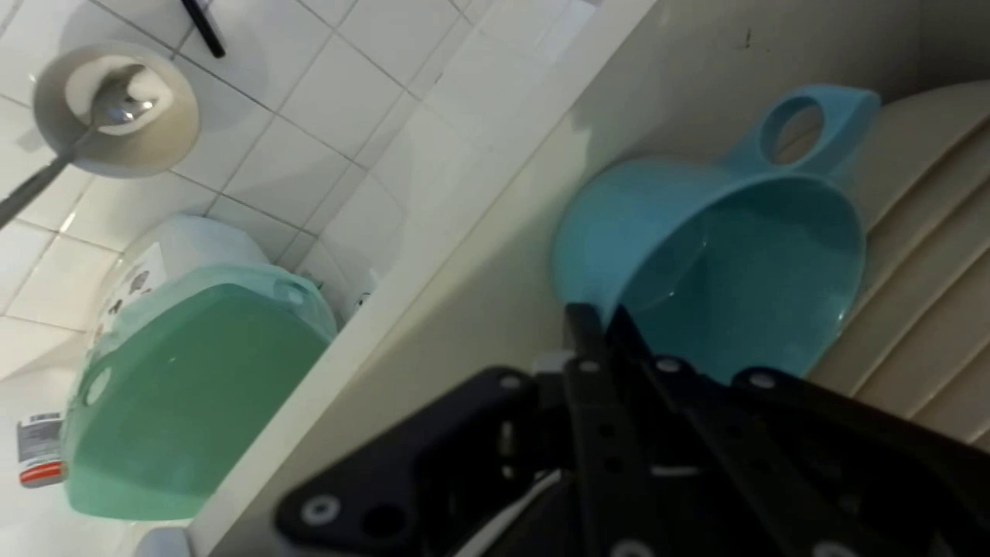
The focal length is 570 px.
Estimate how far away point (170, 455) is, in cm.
53.6
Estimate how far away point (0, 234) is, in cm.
56.2
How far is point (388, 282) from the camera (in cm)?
20.0
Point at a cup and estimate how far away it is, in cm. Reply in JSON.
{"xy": [719, 239], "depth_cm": 22.1}
